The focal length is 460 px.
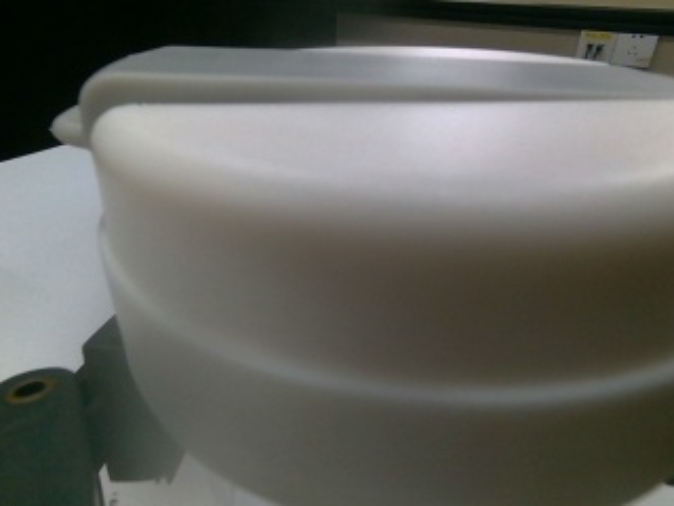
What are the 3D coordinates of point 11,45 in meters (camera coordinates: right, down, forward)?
(-0.511, -0.326, 0.724)

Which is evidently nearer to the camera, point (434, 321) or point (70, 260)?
point (434, 321)

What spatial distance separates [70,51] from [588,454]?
3.140 feet

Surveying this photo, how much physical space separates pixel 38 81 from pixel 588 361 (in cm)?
93.4

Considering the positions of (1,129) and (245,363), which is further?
(1,129)

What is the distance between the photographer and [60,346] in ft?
0.71

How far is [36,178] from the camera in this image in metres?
0.39

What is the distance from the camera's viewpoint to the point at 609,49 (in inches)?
45.62

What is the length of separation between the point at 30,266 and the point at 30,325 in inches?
2.44

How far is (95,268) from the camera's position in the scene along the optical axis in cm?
27.2

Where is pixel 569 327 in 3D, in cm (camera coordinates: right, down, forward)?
(2.8, 0.9, 5.4)

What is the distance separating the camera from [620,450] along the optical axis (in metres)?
0.06

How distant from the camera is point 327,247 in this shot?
2.05 inches

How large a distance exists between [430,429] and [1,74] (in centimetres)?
90.8

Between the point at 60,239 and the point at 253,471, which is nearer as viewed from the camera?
the point at 253,471

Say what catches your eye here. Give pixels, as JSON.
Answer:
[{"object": "lid", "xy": [428, 211]}]

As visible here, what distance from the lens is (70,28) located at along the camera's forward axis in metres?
0.78

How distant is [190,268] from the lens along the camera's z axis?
0.190 feet
